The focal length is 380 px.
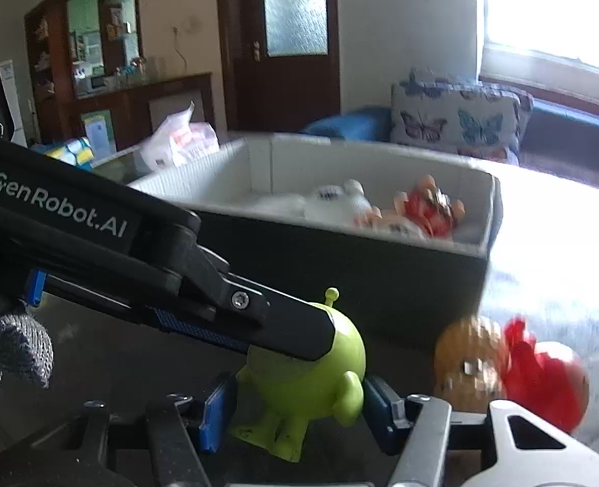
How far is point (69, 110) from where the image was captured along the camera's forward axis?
2.357 m

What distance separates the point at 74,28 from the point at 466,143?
14.555ft

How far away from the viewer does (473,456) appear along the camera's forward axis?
0.146 m

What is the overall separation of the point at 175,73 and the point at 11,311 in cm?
293.5

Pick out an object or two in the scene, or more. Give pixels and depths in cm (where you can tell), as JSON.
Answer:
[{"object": "red toy", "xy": [544, 379], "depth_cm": 13.7}, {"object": "tissue packet", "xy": [183, 133], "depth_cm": 56.1}, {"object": "box", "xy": [485, 220]}, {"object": "orange peanut-shaped toy", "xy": [465, 359], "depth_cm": 15.7}]

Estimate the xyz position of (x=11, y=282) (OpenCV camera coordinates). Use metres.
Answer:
(-0.093, 0.009, 0.096)

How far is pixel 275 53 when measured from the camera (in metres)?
2.494

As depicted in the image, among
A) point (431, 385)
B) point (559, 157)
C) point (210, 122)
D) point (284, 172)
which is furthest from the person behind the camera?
point (210, 122)

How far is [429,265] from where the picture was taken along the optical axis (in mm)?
193

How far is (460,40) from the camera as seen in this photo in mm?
1678

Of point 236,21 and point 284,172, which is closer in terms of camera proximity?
point 284,172

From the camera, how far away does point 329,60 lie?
6.839 feet

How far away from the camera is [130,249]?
0.075 meters

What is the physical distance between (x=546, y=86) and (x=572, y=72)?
240 mm

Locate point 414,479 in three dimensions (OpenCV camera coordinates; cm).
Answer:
(2.1, 4.2, 5.7)

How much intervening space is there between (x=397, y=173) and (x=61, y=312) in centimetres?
33.5

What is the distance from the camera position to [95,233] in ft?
0.235

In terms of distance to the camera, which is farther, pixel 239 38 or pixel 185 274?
pixel 239 38
